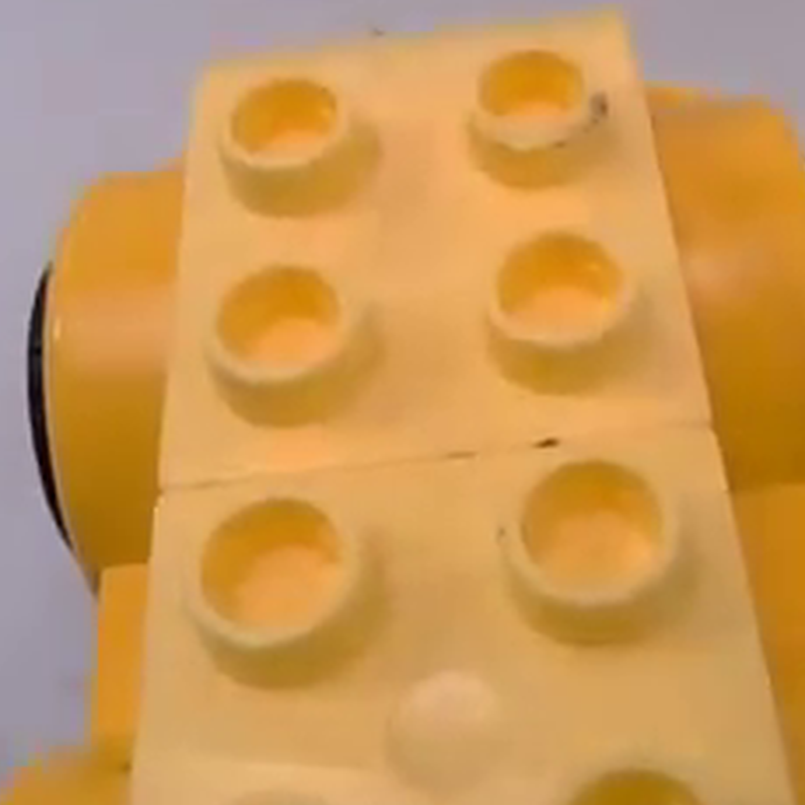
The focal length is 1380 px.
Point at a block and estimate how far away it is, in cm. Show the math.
Position in the image: (425, 225)
Edges: (183, 275), (666, 216)
Size in the image = sqrt((666 - 183)^2 + (275 - 216)^2) = 487 px
Real size ≈ 3.1 cm
Depth = focal length * real size / size in the image = 1380 * 3.1 / 487 = 8.8 cm
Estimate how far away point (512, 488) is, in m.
0.074
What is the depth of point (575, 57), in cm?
9.5
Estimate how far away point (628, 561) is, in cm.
7.2
